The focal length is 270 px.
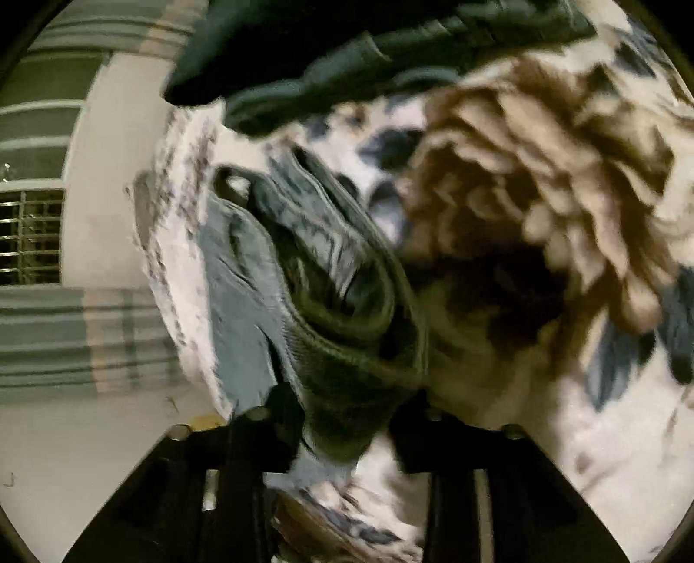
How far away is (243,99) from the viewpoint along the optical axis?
0.162 meters

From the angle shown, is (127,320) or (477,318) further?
(127,320)

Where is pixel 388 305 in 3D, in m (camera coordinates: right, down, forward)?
(0.019, 0.011, 0.124)

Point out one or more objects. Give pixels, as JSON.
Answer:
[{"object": "window grille", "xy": [30, 234]}, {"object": "striped cloth", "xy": [78, 334]}, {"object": "jeans", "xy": [343, 347]}]

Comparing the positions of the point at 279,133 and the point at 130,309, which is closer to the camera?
the point at 279,133

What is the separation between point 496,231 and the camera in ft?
0.317

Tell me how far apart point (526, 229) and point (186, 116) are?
0.808 meters

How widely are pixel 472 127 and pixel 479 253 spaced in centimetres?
5.9

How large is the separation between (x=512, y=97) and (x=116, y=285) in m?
1.576

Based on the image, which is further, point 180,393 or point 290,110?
point 180,393

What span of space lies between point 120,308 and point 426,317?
1.536 meters

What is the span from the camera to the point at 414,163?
12.3 centimetres

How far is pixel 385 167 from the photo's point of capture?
136 millimetres

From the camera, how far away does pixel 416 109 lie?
120 millimetres

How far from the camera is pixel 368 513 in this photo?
0.556 ft

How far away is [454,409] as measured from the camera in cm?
11.9

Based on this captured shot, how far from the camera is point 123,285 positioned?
1035mm

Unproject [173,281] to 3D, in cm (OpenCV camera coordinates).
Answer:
(-38.6, -0.3, 50.7)
